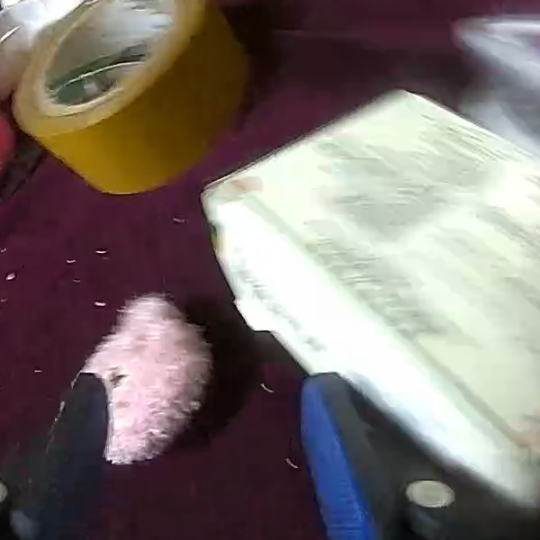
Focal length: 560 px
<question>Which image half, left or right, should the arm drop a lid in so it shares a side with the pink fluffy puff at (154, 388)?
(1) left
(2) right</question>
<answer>(1) left</answer>
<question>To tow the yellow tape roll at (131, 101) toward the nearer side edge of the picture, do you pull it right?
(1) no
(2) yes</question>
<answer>(1) no</answer>
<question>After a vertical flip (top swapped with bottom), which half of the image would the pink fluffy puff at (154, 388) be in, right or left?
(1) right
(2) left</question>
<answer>(2) left</answer>
